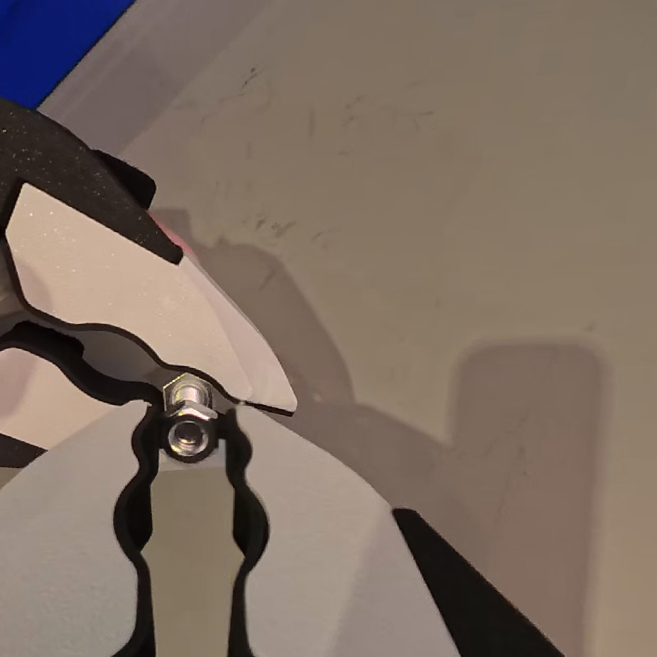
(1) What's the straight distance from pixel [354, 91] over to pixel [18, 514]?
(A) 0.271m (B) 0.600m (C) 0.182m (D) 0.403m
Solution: A
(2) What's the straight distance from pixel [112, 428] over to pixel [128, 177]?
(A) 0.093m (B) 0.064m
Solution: A
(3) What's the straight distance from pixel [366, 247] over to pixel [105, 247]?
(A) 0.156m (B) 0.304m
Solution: A
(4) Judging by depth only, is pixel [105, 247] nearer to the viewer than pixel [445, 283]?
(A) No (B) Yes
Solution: B
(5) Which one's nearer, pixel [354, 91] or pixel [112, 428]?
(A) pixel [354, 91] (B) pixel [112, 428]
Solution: B
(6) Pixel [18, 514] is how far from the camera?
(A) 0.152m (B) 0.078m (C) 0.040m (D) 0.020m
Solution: B
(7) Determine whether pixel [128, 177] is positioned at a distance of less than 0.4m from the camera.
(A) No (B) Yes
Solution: B
